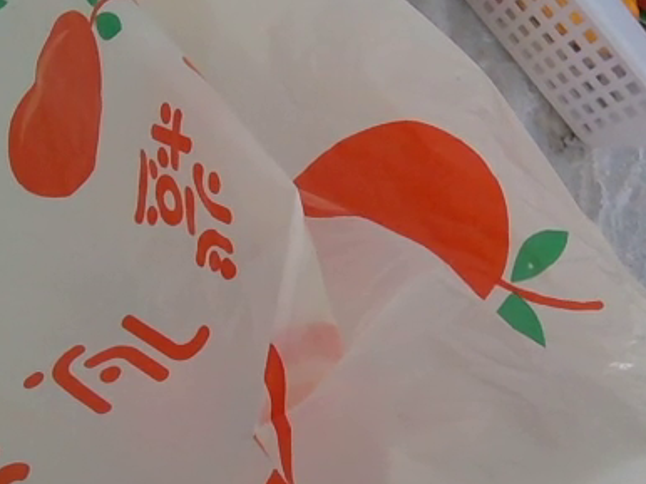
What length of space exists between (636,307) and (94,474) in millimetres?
205

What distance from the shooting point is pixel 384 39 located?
0.610 feet

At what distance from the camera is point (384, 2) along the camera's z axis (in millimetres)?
191

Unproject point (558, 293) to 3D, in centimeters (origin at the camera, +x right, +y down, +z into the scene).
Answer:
(5.1, 1.1, 13.8)

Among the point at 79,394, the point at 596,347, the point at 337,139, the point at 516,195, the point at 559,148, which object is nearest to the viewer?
the point at 596,347

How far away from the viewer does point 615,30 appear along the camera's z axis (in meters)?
0.258

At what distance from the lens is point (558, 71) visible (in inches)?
13.14

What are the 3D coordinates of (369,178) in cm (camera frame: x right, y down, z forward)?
(1.2, -1.6, 17.1)

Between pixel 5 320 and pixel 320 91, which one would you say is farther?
pixel 5 320

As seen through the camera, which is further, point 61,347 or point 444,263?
point 61,347

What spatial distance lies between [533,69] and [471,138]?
21.6 cm

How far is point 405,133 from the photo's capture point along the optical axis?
169 mm

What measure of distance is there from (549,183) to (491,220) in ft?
0.063

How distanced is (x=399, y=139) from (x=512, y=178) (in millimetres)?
31

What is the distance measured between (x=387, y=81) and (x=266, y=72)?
4.0 centimetres

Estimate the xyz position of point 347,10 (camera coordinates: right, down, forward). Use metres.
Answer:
(0.007, -0.066, 0.193)

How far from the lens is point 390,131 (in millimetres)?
171

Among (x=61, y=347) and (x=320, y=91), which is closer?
(x=320, y=91)

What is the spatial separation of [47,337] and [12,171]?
63mm

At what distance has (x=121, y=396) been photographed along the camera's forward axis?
0.808ft

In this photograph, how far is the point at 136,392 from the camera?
0.244m

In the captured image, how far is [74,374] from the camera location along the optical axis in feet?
0.826

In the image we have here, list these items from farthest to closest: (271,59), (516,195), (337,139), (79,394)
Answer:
1. (79,394)
2. (271,59)
3. (337,139)
4. (516,195)
